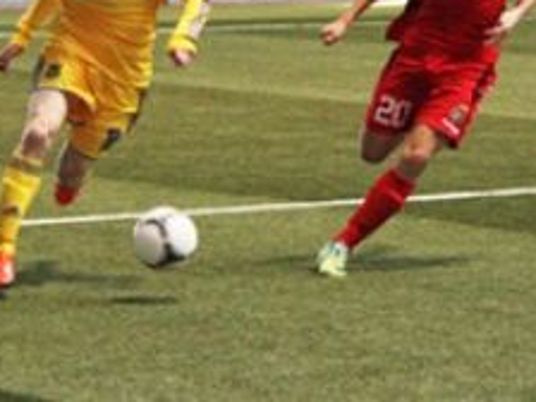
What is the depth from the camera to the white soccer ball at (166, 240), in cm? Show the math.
Opposite edges: (131, 237), (199, 237)
Real size parallel to the image plane ≈ 27.2 cm
Apparent size = 199 − 131 = 68 px
Focal length ≈ 2660 px
Depth = focal length × real size ÷ apparent size = 2660 × 27.2 ÷ 68 = 1064.0 cm
